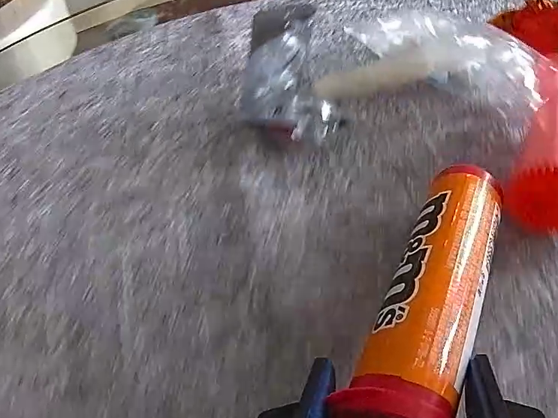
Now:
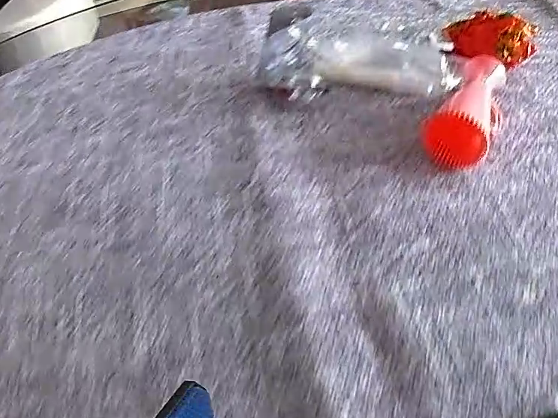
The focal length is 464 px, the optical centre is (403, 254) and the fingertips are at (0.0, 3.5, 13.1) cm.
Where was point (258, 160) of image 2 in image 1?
[256, 241]
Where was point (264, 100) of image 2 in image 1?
[256, 141]
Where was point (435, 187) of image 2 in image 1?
[518, 267]
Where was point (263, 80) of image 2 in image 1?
[252, 112]
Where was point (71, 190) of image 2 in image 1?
[11, 295]
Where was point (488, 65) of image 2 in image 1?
out of view
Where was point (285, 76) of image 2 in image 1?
[282, 104]
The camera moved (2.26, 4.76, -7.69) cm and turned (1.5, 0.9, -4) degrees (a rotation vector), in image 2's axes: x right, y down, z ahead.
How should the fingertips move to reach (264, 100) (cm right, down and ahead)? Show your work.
Same point in image 1: (256, 141)
Lens distortion: too large to triangulate
Depth ≈ 27.9 cm
Right of the camera ≈ -9.0 cm
Down from the camera ≈ -9.9 cm
From the fingertips = (right, down, depth) − fingertips = (-9.0, -9.9, 27.9) − (0.0, 3.5, 13.1) = (-9.0, -13.4, 14.8) cm
Between the fingers? no
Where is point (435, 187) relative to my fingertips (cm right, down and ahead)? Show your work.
Same point in image 1: (518, 267)
Lens distortion: small
With the camera's turn undone = (518, 267) rotated by (-1.5, -0.9, 4) degrees = (509, 287)
Disparity in y = 287 − 187 = 100 px
Pixels from centre = 287 − 254 = 33 px
Depth = (focal length × move down − pixels from centre × move ahead) ÷ disparity = (464 × 4.76 − 33 × (-7.69)) ÷ 100 = (2208.64 − (-253.77)) ÷ 100 = 2462.41 ÷ 100 = 24.6 cm
Right of the camera = (x − centre x) × depth ÷ focal length = (435 − 403) × 24.6 ÷ 464 = 1.7 cm
Down from the camera = (y − centre y) × depth ÷ focal length = (187 − 254) × 24.6 ÷ 464 = -3.6 cm
From the fingertips = (right, down, depth) − fingertips = (1.7, -3.6, 24.6) − (0.0, 3.5, 13.1) = (1.7, -7.1, 11.5) cm
Between the fingers? no
